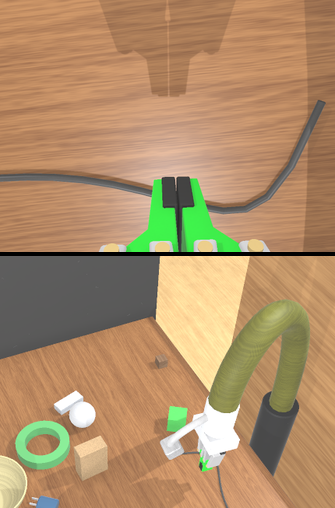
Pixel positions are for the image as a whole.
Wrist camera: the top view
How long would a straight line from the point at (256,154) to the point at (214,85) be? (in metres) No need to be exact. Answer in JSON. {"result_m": 0.05}
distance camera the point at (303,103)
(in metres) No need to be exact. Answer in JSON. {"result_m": 0.17}
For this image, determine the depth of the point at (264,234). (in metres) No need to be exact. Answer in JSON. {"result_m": 0.21}
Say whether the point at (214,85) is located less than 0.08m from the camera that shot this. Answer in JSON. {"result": false}
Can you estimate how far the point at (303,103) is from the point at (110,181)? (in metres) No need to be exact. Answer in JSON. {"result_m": 0.12}
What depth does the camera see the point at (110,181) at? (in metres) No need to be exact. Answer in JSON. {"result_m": 0.18}
